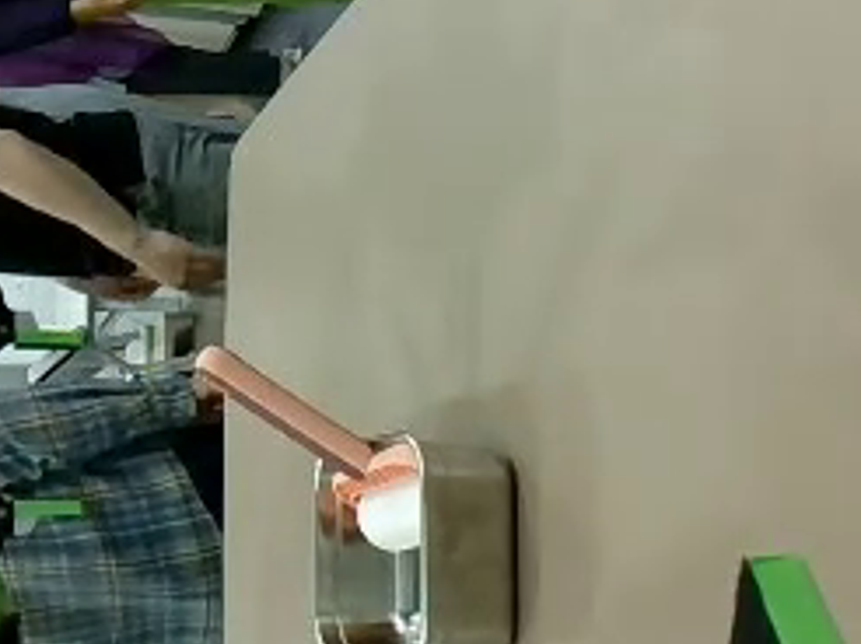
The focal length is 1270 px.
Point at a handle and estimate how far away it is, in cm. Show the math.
Pixel: (253, 390)
Edge pixels: (202, 356), (365, 465)
Size in the image = √((365 − 202)² + (465 − 356)²) = 196 px
Physical size ≈ 10.5 cm
Depth = focal length × physical size / size in the image = 1270 × 10.5 / 196 = 68.0 cm
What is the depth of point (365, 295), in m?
0.89
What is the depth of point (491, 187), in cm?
69.9
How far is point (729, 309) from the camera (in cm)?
48.3
